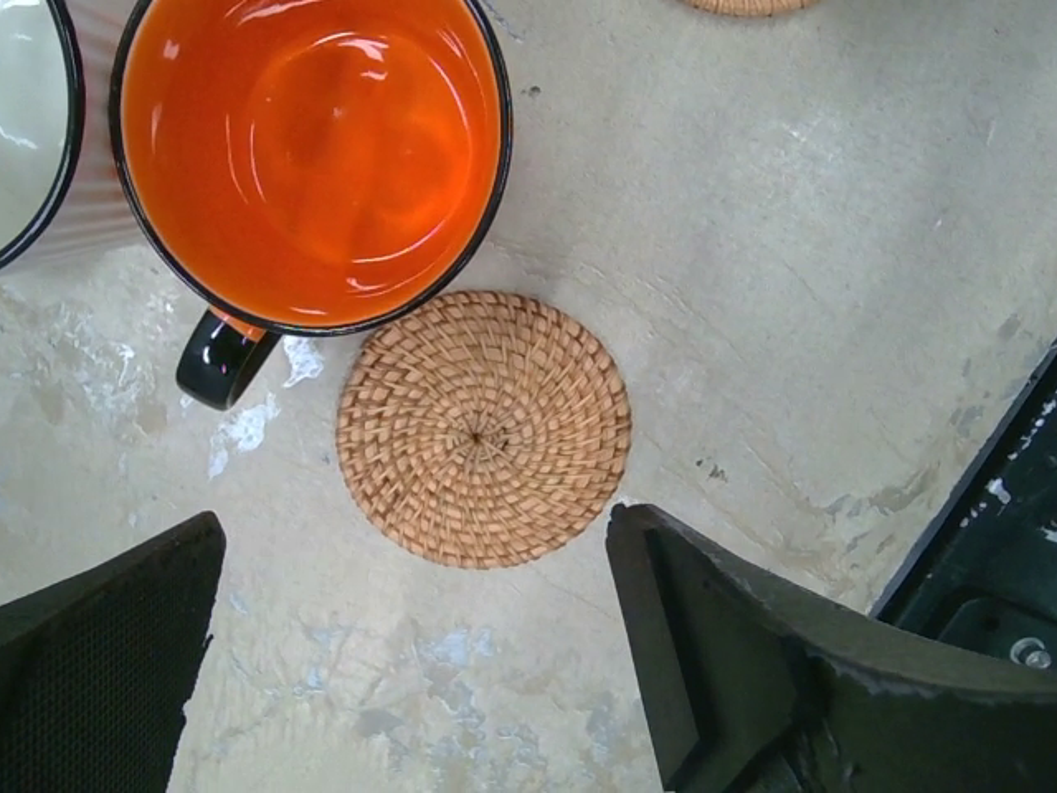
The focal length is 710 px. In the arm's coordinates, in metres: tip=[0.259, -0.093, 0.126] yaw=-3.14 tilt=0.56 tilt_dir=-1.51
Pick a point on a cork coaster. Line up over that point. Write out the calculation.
Cork coaster: at (486, 400)
Where the gripper would land: (452, 392)
Error right in the picture ≈ 0.012 m
Error up in the picture ≈ -0.003 m
Picture right, in the arm's axes = (cos(yaw), sin(yaw)) = (cos(-3.14), sin(-3.14)) = (-1.000, -0.002)
Picture up, in the arm's axes = (-sin(yaw), cos(yaw)) = (0.002, -1.000)
Move = error right · picture right + error up · picture up = 0.012 · (-1.000, -0.002) + (-0.003) · (0.002, -1.000) = (-0.012, 0.003) m
Target = tip + move = (0.259, -0.093) + (-0.012, 0.003) = (0.247, -0.090) m
Length of the move = √((-0.012)² + 0.003²) = 0.012 m
Lined up before moving (within 0.02 m)? 0.012 < 0.02, so yes
